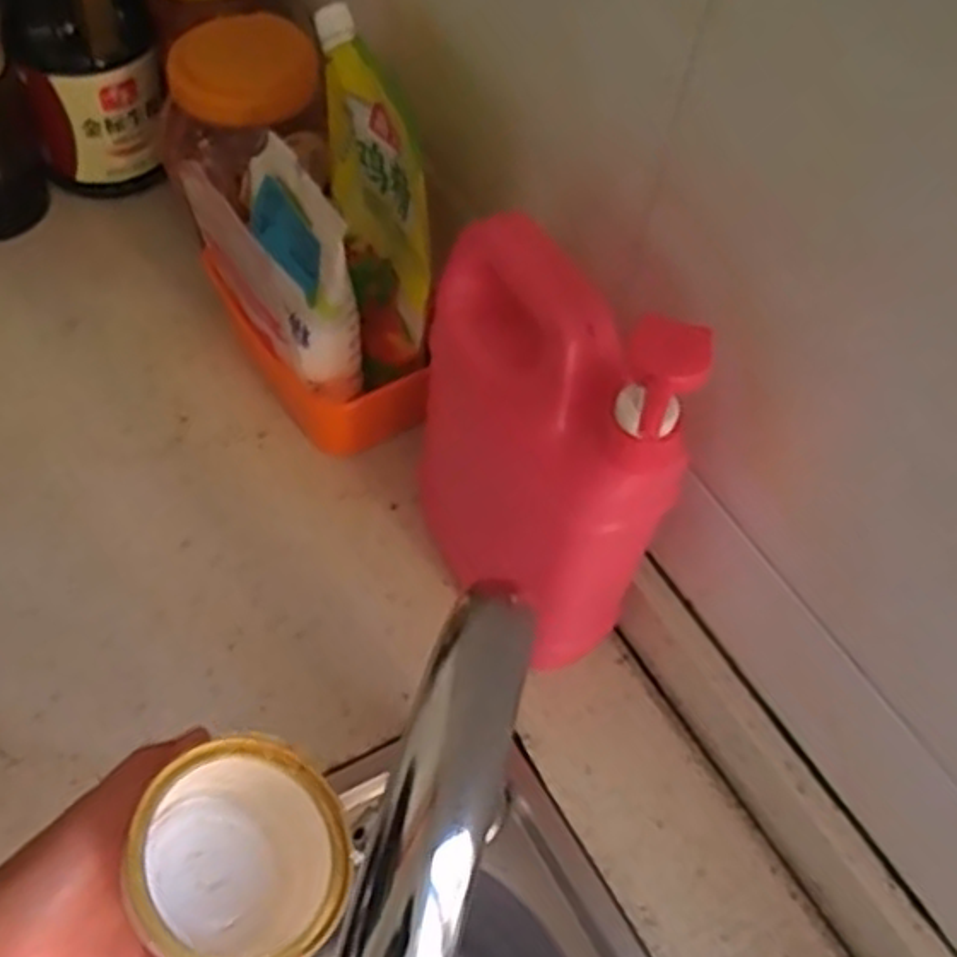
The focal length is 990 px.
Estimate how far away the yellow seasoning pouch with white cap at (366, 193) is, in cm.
60.0
